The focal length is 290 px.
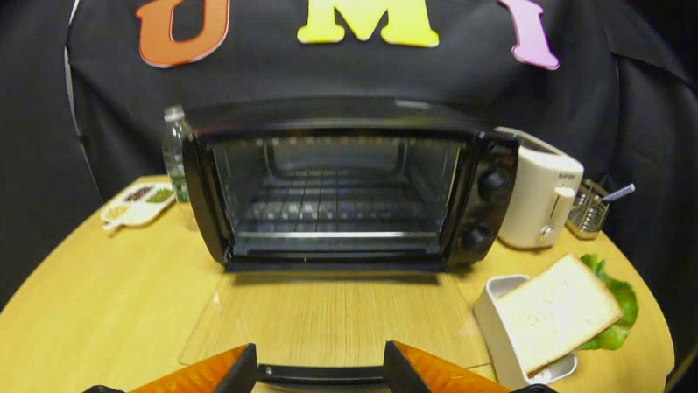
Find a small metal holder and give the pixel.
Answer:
[591,207]

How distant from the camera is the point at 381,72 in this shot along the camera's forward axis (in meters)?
0.57

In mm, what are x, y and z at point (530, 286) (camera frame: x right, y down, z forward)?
(186, 94, 224)

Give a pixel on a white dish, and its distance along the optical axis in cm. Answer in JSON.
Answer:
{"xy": [490, 321], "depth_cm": 21.0}

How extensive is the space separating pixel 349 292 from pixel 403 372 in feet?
0.59

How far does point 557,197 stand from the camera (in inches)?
11.43

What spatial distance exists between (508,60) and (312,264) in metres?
0.71

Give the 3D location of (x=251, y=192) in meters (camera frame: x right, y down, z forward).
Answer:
(-0.124, -0.008, 0.343)

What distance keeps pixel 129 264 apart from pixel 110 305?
83mm

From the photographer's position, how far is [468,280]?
29.5 cm

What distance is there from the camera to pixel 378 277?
30.0 centimetres

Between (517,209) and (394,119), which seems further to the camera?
(517,209)

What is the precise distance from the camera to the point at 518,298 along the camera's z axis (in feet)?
0.73

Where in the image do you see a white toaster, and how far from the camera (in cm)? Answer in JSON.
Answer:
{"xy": [538, 190], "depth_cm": 29.7}

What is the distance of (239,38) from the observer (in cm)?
50.1

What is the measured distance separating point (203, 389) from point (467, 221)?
0.27 metres

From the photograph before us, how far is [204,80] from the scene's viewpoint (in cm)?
53.3

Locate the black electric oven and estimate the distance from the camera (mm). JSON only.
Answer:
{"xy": [346, 185], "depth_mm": 428}

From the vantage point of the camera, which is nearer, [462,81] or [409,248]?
[409,248]

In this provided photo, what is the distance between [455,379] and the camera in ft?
0.28

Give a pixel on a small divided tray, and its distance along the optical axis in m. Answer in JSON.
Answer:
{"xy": [137, 202], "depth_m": 0.405}

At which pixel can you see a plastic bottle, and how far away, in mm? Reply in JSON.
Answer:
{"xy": [172, 150], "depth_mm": 318}

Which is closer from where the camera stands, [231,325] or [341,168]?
[231,325]
